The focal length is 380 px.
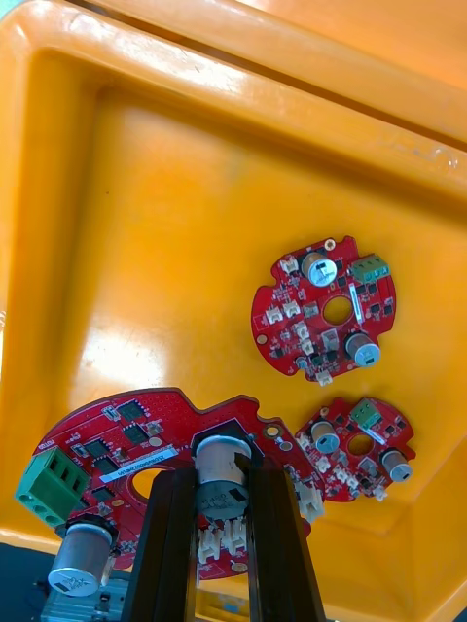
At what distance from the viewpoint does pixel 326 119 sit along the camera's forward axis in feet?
0.46

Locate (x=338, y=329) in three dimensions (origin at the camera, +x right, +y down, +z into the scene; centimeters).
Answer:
(7.1, 1.8, 23.9)

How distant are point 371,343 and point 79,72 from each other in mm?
204

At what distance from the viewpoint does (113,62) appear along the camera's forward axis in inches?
5.34

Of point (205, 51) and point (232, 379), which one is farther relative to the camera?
point (232, 379)

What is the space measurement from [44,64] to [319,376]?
215 millimetres

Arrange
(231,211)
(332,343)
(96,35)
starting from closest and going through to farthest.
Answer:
(96,35) < (231,211) < (332,343)

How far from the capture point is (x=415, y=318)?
0.24 metres

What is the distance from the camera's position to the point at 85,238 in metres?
0.23

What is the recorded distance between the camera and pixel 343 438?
0.901 feet

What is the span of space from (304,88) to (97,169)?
125 mm

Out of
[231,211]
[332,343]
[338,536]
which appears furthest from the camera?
[338,536]

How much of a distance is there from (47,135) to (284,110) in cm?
10.1

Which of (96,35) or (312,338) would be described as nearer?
(96,35)

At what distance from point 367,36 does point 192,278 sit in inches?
6.09

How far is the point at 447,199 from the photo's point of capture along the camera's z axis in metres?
0.18

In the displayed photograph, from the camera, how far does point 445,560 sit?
10.55 inches

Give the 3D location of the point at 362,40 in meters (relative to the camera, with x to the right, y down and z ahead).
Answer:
(0.067, -0.127, 0.183)

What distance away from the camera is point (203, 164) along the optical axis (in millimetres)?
209

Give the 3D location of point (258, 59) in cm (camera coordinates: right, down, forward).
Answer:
(1.2, -8.6, 13.4)

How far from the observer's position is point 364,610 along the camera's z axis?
27.3cm

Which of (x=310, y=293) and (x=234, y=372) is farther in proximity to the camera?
(x=234, y=372)

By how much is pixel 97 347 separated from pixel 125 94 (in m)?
0.16
